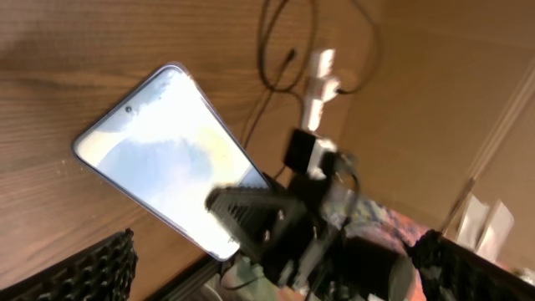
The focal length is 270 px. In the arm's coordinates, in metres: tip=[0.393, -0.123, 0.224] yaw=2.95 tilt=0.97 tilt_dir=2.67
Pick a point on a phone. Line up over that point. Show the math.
Phone: pixel (160, 147)
Spot straight below the gripper: (98, 136)
Gap right in the picture ≈ 0.026 m
Gap up in the picture ≈ -0.016 m
Picture right, in the arm's axes = (cos(yaw), sin(yaw)) = (cos(2.95), sin(2.95)) = (-0.982, 0.190)
Picture up, in the arm's axes = (-sin(yaw), cos(yaw)) = (-0.190, -0.982)
Move = gap right · picture right + gap up · picture up = 0.026 · (-0.982, 0.190) + (-0.016) · (-0.190, -0.982) = (-0.022, 0.021) m
Target = tip + move = (0.393, -0.123) + (-0.022, 0.021) = (0.371, -0.102) m
Length of the move = √((-0.022)² + 0.021²) = 0.030 m
Lined up before the move (within 0.02 m)? 0.030 ≥ 0.02, so no
